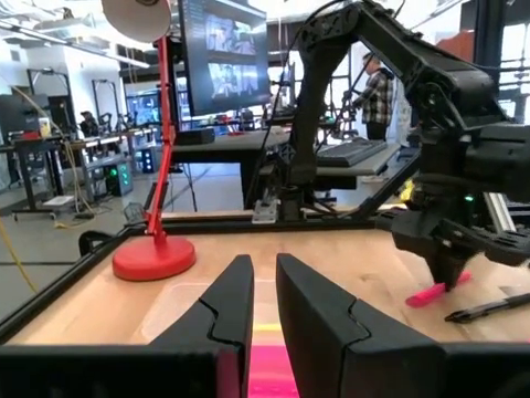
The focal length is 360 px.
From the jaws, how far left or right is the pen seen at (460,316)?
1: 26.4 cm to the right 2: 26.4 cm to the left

1

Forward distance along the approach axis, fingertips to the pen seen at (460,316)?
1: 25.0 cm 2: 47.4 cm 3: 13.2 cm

1

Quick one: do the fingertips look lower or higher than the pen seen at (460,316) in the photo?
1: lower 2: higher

2

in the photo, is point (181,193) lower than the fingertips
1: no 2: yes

1

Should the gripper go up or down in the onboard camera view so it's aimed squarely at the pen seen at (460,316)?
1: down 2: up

1

